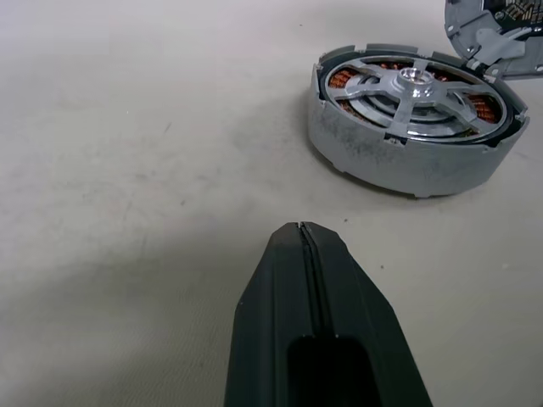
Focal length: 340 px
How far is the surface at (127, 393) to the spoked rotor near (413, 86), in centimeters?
14.9cm

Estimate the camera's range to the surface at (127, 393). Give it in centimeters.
7.8cm

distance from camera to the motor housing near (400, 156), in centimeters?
11.9cm

